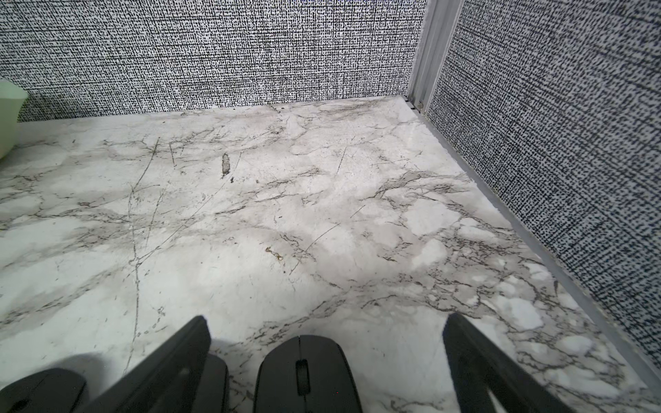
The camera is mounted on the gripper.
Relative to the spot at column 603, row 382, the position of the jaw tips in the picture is higher.
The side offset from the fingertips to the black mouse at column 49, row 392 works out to 6.1 in to the left.
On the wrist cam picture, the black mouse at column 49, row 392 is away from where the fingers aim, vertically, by 2.4 in down.
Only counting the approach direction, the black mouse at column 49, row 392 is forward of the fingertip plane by 0.3 in.
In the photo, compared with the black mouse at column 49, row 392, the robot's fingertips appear higher.
